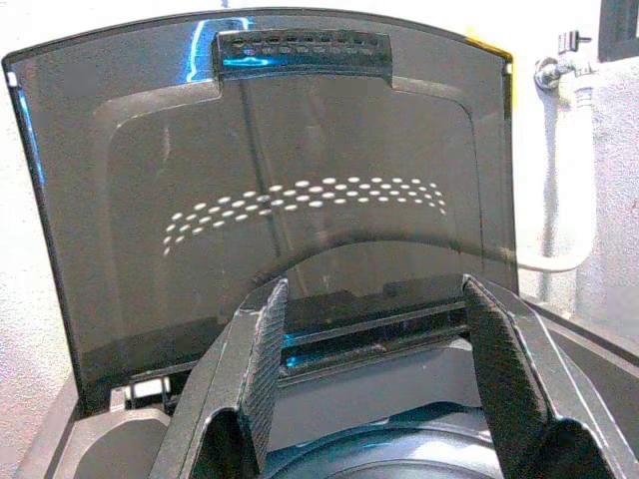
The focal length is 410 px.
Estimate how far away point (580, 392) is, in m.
0.068
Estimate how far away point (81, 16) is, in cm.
43.3
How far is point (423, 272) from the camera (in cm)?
41.9
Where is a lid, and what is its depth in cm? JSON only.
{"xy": [216, 154], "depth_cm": 33.1}
